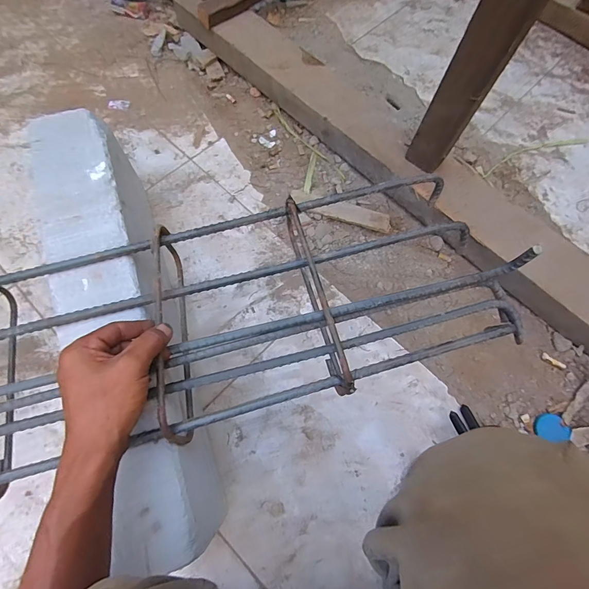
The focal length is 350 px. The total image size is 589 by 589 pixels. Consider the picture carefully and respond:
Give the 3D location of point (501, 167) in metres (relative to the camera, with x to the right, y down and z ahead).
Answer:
(0.437, -0.268, 0.737)

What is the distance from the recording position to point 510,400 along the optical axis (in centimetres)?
58.3

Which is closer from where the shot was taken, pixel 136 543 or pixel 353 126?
pixel 136 543

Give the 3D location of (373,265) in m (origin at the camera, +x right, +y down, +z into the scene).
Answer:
(0.150, -0.055, 0.665)

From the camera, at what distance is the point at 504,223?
62.2 centimetres

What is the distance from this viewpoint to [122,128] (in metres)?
0.754

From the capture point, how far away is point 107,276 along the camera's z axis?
420 mm

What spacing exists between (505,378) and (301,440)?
1.194 feet

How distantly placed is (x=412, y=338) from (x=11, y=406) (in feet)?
1.838

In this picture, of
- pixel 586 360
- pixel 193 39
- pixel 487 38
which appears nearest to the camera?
pixel 487 38

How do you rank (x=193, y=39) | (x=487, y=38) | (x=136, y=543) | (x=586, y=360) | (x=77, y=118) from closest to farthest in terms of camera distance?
(x=136, y=543)
(x=487, y=38)
(x=77, y=118)
(x=586, y=360)
(x=193, y=39)

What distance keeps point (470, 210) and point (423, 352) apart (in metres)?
0.367

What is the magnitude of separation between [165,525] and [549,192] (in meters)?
0.866

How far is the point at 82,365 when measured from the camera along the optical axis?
11.66 inches

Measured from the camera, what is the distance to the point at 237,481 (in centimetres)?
51.9

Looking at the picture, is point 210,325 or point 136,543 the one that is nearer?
point 136,543

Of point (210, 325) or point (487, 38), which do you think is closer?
point (487, 38)

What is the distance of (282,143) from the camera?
2.513 feet

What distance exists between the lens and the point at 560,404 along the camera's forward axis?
0.582m

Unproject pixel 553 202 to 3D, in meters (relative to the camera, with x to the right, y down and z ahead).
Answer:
(0.526, -0.188, 0.709)

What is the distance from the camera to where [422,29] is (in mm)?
872

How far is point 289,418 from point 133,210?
0.401 m

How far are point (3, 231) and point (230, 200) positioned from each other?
432mm
